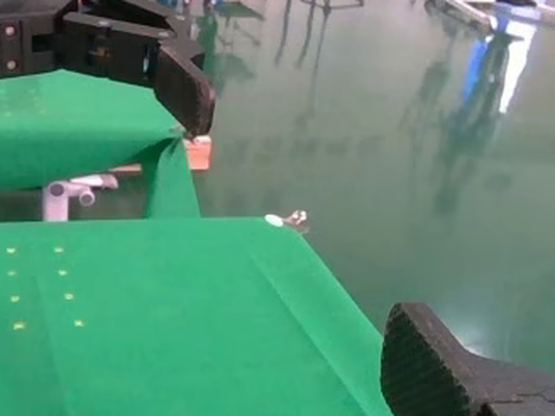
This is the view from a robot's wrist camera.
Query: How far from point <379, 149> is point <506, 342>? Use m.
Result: 0.991
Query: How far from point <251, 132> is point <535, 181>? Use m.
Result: 0.887
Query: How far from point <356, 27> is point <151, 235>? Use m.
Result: 2.951
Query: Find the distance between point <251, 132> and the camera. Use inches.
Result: 102.8
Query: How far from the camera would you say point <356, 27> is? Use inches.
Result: 151.1
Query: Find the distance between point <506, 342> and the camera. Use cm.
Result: 173.4
